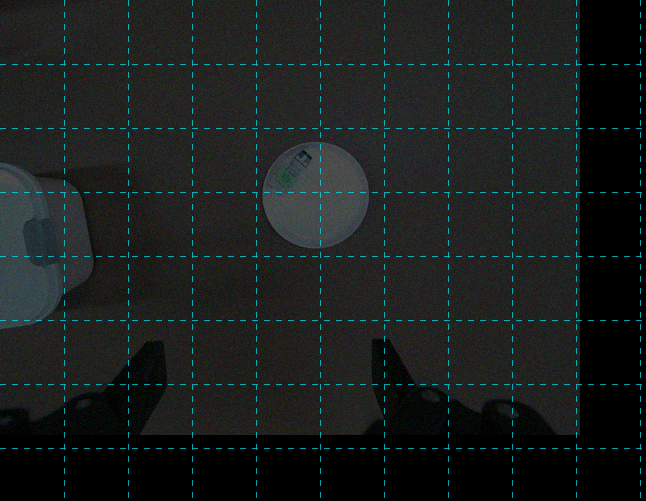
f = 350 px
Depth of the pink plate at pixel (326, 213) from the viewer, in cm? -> 62.1
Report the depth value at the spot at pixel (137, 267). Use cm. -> 64.7
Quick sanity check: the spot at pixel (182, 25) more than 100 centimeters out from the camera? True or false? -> false
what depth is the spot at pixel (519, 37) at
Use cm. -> 58.3
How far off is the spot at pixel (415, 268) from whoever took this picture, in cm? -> 63.1
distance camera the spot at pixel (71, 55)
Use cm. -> 60.7
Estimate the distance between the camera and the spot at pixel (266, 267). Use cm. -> 63.9
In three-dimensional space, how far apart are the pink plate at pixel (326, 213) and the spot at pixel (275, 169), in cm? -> 11.9
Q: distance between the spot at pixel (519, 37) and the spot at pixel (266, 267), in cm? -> 58.4
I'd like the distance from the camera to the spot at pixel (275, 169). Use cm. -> 60.5
